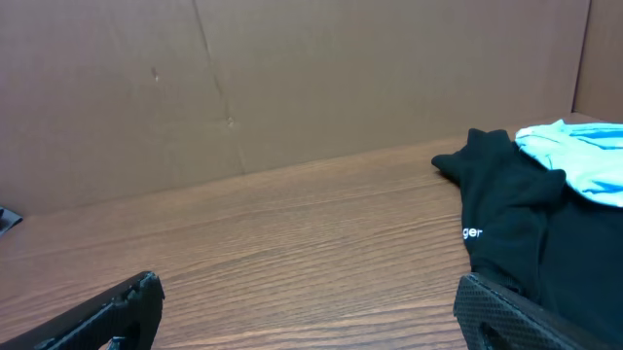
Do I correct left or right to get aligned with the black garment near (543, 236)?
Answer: The black garment near (543, 236)? right.
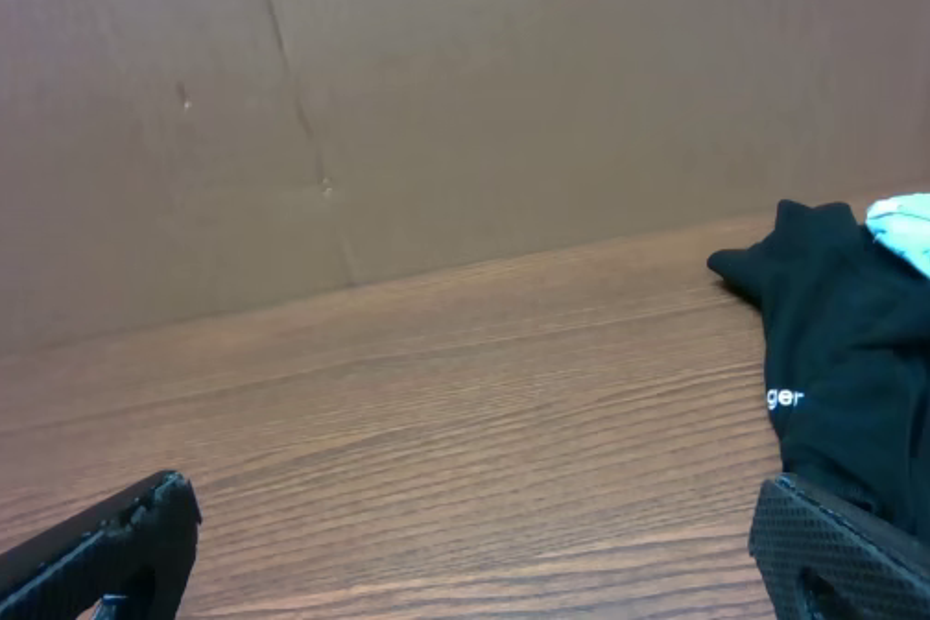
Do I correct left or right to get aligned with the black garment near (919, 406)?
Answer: The black garment near (919, 406)? right.
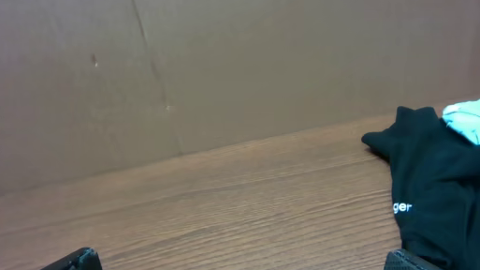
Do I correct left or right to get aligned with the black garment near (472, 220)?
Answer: The black garment near (472, 220)? right.
